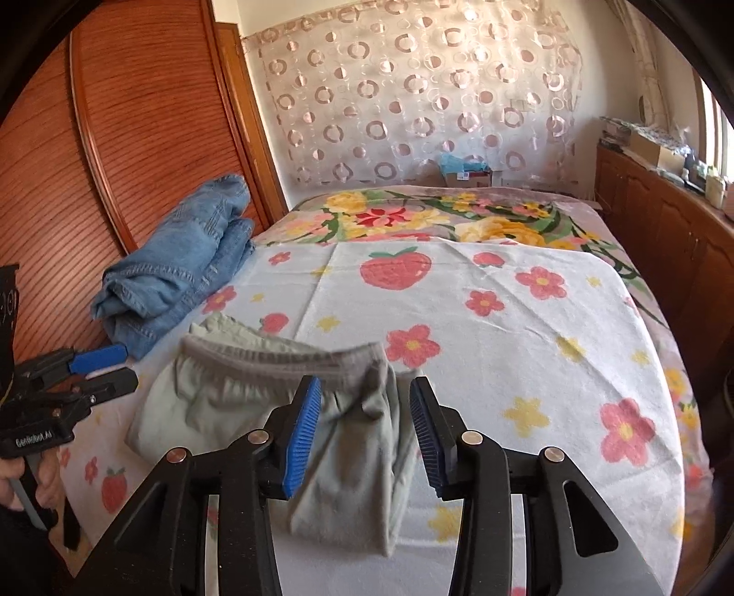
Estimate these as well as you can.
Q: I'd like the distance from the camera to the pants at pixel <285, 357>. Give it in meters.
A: That's 0.192 m.
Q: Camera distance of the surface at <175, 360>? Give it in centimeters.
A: Somewhere near 21.1 cm.
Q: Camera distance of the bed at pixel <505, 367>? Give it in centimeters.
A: Depth: 18.8 cm.
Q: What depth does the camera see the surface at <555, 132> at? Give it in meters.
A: It's about 1.245 m away.
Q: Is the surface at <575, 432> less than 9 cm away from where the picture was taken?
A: no
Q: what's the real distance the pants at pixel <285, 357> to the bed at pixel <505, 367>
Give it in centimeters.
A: Somewhere around 15.8 cm.
